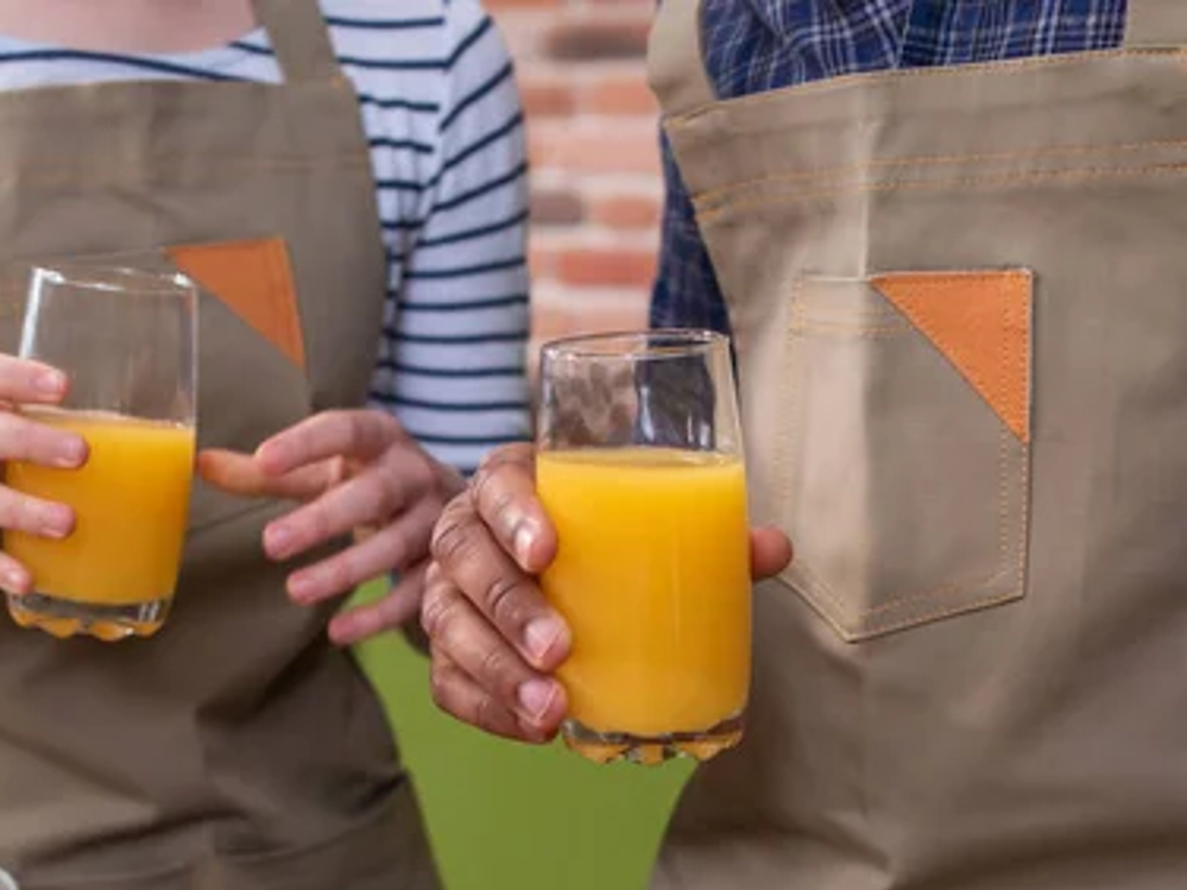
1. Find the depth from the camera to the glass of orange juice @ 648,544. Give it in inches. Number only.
54.3
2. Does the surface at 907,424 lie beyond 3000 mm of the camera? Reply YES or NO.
NO.
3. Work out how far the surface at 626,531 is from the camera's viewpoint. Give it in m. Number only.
1.382
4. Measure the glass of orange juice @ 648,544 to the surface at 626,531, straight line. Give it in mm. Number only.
10
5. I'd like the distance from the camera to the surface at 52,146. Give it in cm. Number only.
163.4
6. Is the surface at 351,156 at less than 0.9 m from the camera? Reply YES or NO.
NO.
